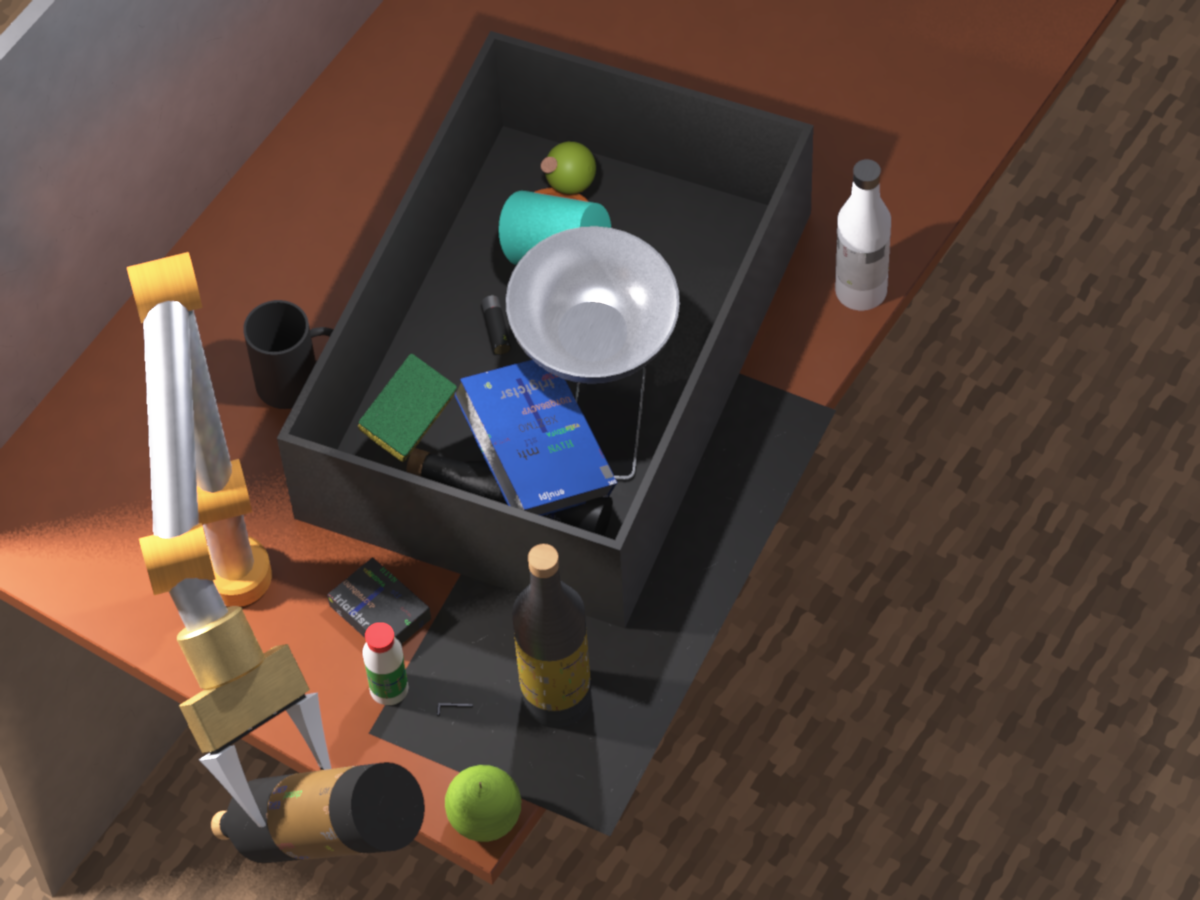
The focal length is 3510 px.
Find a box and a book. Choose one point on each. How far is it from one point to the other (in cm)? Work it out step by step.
Box: pixel (378, 602), depth ≈ 385.1 cm
Book: pixel (534, 438), depth ≈ 385.3 cm
Gap in the image plane ≈ 24.9 cm
Depth gap = 385.3 - 385.1 = 0.2 cm
Distance = √(gap in the image plane² + depth gap²) = √(24.9² + 0.2²) = 24.9 cm
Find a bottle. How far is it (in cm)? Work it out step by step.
Pixel: (327, 814)
Opposite edges: (312, 771), (323, 857)
Apparent size = √((323 - 312)² + (857 - 771)²) = 87 px
Actual size ≈ 8.7 cm
Distance = focal length · actual size / apparent size = 3510 · 8.7 / 87 = 351.0 cm
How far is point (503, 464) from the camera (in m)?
3.824
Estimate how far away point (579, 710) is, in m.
3.778
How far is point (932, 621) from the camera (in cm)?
490.1
